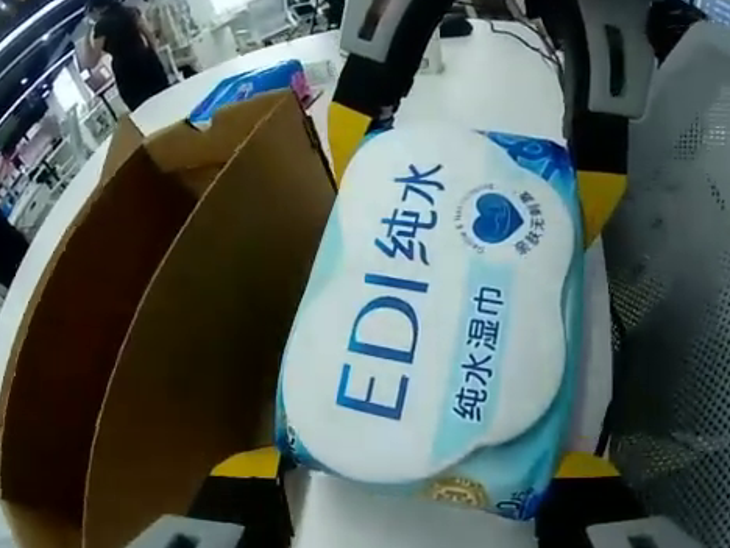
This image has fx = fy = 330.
Estimate the distance that separates the box seen at (156, 348) and the wipes pack seen at (437, 309). (in metres)
Close to 0.091 metres.
How much depth separates the surface at (492, 325) from the surface at (551, 60) in metres?
It's 0.242 metres deeper.
I want to know how far the wipes pack seen at (437, 309) is from the camera. (in metres)
Depth: 0.081 metres.
How far is it from the surface at (542, 286) over to the surface at (559, 278) in metres?
About 0.006 metres, straight-line.
How much distance separates the camera from the box seen at (156, 348) in metres?
0.092 metres, roughly.
What's the z-distance of the surface at (175, 300) from the camera in metres?
Estimated at 0.100 metres.
